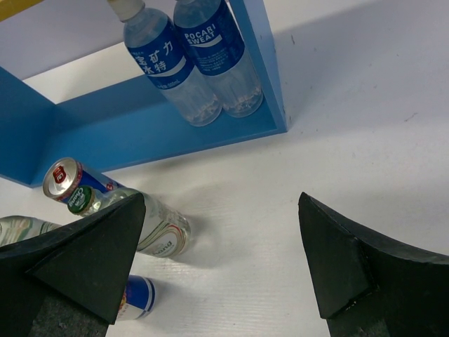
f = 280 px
- How far must the end effector move forward until its tips are level with the bottle seen at (151, 42) in cm? Roughly is fine.
- approximately 21 cm
- The bottle seen at (151, 42), relative to the gripper: left side or right side?
- left
- After going 5 cm forward, am I still short of the silver-blue-red can seen at (67, 173)?
- yes
